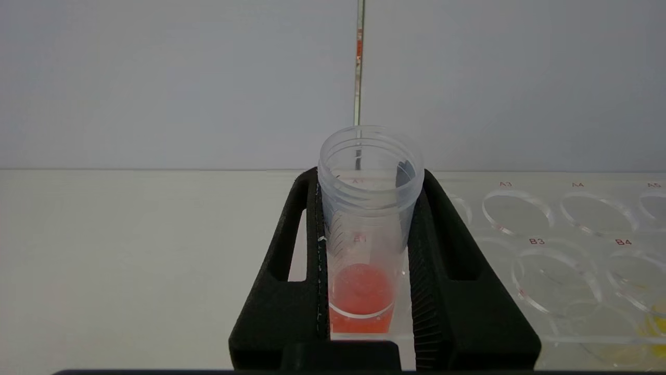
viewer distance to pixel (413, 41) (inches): 8.6
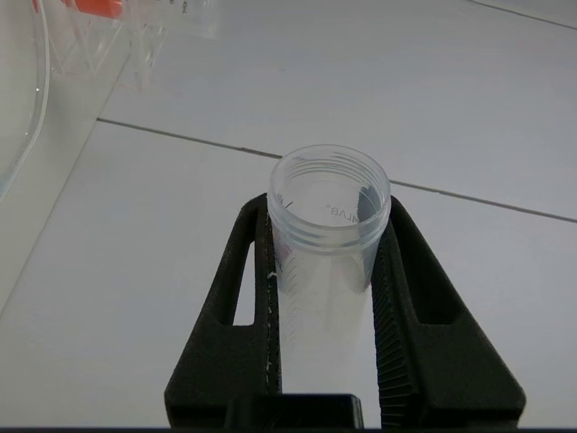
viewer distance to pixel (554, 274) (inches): 16.1
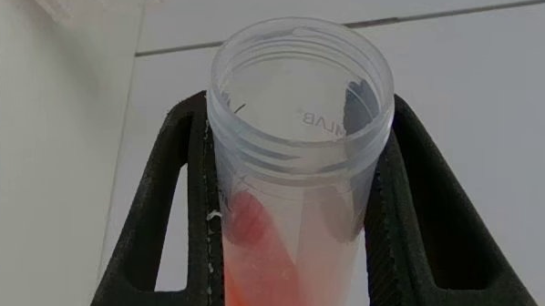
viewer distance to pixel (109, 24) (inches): 16.1
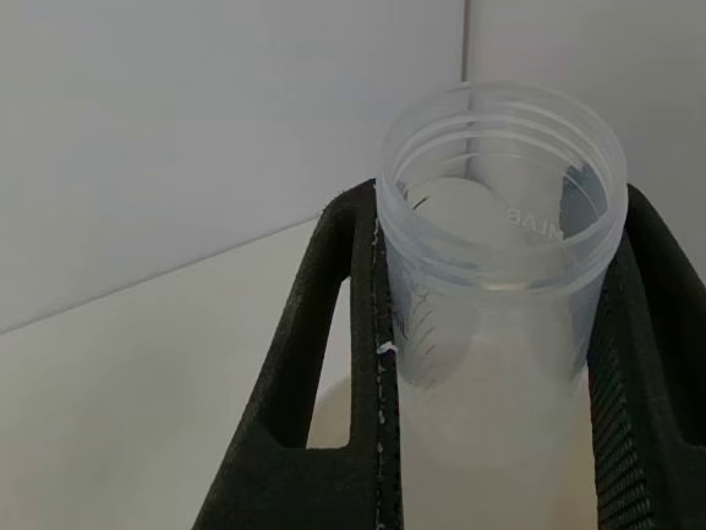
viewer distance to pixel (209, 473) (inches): 10.1
